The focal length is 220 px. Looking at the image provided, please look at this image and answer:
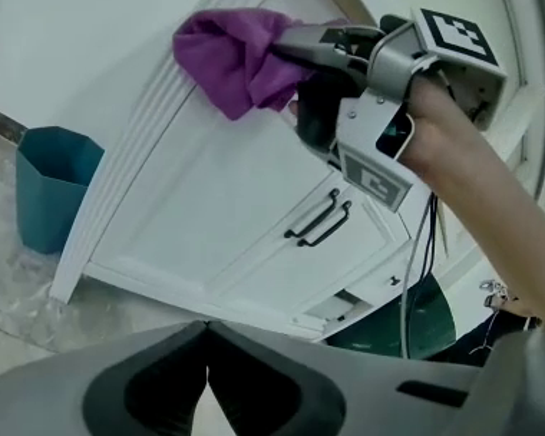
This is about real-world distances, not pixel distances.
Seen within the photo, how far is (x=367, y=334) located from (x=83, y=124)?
1.73 m

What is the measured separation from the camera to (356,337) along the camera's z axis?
1251 millimetres

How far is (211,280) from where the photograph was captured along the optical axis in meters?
0.44

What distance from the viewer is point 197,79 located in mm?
197

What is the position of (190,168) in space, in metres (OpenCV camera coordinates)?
(-0.109, -0.068, 0.274)

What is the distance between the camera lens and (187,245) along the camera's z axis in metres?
0.36

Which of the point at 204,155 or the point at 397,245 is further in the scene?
the point at 397,245

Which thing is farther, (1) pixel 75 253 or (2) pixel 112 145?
(1) pixel 75 253

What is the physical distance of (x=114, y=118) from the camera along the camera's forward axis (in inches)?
21.88

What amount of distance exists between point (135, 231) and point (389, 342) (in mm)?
1420

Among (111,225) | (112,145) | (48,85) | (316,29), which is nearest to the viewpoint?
(316,29)

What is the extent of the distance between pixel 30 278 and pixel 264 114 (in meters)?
0.64

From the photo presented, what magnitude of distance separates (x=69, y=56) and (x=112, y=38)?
160 millimetres

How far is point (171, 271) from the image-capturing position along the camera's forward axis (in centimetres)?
39.4

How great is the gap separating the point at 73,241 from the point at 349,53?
0.45m

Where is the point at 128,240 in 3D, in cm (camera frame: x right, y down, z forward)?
(-23.9, 3.9, 30.8)

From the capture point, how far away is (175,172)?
268 millimetres

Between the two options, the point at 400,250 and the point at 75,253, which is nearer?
the point at 75,253

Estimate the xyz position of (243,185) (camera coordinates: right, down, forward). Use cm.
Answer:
(-4.3, -4.9, 32.2)

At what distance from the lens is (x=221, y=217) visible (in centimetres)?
34.5

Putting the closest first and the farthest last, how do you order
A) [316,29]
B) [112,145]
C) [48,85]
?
[316,29] < [112,145] < [48,85]

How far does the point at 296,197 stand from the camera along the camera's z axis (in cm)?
36.8

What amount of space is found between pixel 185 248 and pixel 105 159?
0.21m
